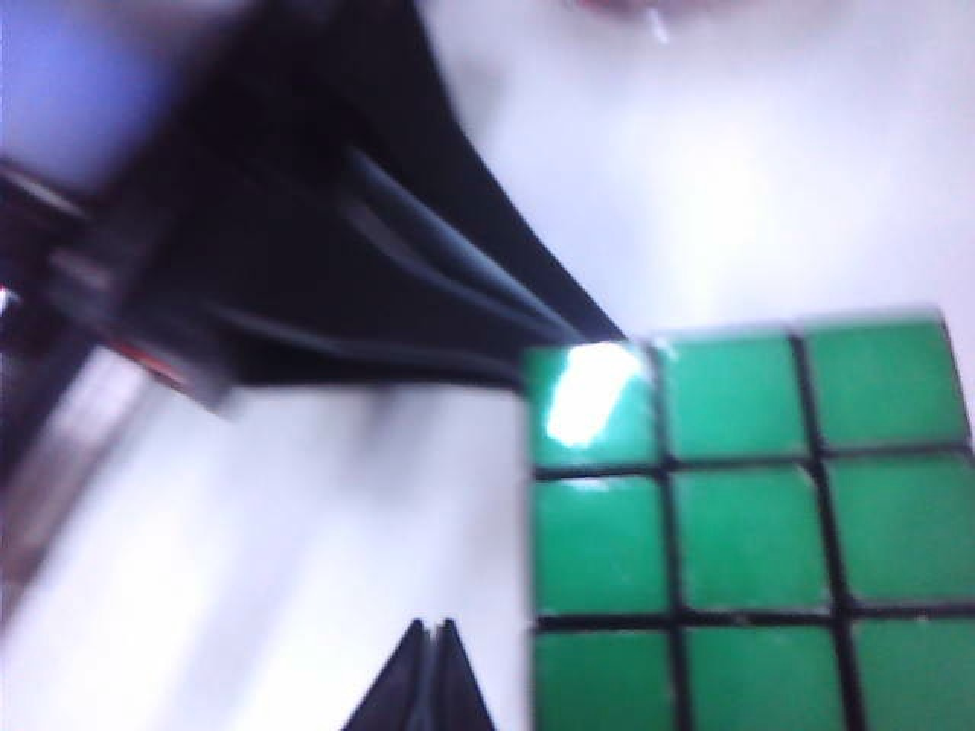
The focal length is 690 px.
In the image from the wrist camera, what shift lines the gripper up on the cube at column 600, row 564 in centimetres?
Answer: 2.3 cm to the right, 1.1 cm up
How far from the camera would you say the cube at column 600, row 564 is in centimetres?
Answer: 9.2 cm
